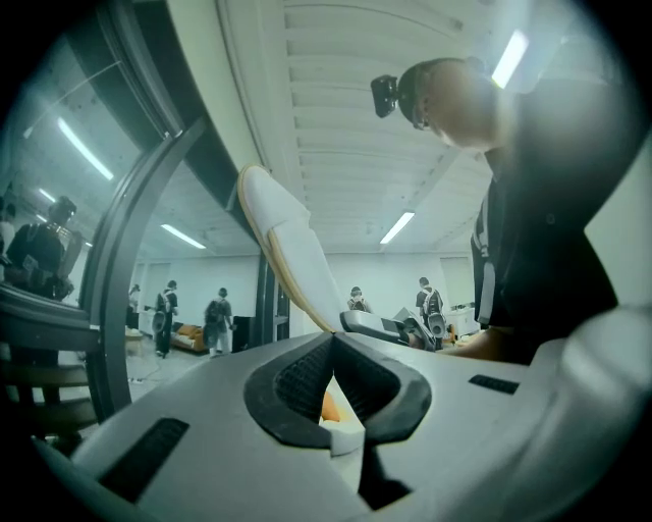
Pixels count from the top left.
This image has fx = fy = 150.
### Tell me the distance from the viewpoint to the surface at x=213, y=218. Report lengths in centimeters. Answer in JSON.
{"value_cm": 255.4}

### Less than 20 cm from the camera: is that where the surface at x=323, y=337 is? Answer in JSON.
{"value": true}

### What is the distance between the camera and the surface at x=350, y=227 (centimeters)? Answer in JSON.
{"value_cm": 315.9}

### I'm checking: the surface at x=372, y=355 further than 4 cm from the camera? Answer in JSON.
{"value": true}

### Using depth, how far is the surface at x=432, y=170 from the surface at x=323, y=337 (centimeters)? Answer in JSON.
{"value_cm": 247.0}

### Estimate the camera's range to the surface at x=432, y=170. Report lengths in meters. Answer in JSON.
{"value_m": 1.690}

